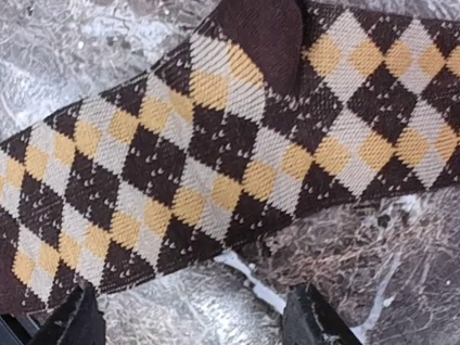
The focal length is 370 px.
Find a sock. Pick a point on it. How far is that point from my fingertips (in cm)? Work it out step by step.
Where the fingertips would meet: at (194, 306), depth ≈ 8.1 cm
Sock: at (295, 107), depth ≈ 12.8 cm
Forward = object depth - fingertip depth = 12.8 - 8.1 = 4.7 cm
Right of the fingertips ≈ 3.7 cm
Down from the fingertips ≈ -5.3 cm
Straight-line distance = sqrt(forward^2 + right^2 + down^2) = sqrt(4.7^2 + 3.7^2 + (-5.3)^2) = 8.0 cm
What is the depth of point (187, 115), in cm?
13.4
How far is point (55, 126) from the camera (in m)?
0.148
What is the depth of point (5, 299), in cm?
16.0
